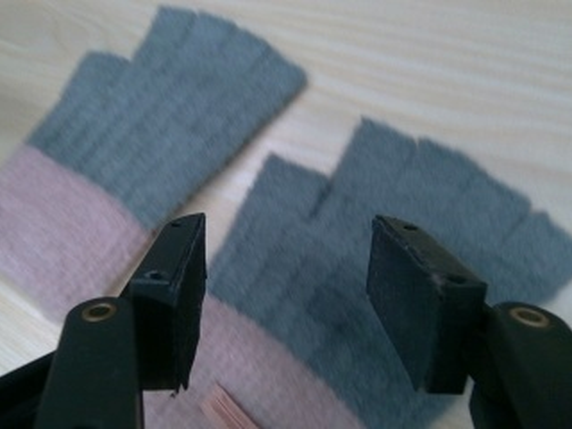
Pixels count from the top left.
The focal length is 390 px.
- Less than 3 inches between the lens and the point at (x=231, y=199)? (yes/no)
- no
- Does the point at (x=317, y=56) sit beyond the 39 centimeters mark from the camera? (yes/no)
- no
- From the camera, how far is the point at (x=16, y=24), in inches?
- 8.8 inches
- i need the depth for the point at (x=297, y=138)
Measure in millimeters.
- 175 millimeters
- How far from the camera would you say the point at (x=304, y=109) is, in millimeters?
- 179 millimeters
